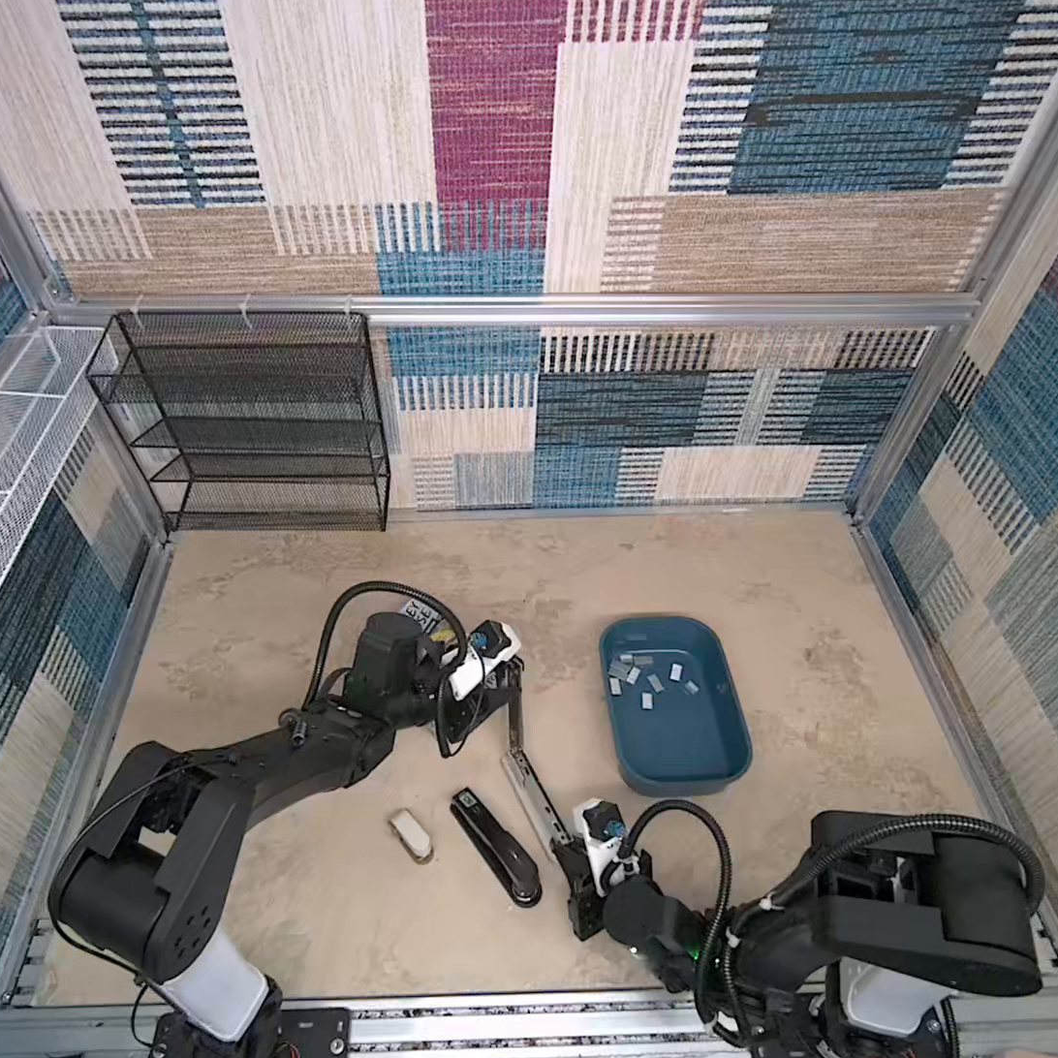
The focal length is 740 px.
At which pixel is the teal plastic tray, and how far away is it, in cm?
(679, 713), 97.9 cm
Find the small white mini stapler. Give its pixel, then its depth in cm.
(408, 829), 86.3 cm
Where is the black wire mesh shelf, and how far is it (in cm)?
(237, 420), 112.6 cm
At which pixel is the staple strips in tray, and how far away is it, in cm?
(627, 667), 103.0 cm
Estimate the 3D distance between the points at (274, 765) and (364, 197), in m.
0.671
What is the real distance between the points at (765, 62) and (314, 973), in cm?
108.0
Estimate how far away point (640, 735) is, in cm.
98.4
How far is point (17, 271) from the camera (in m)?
0.896
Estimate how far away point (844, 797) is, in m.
0.921
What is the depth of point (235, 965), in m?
0.605
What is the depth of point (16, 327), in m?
0.914
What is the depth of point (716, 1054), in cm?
74.9
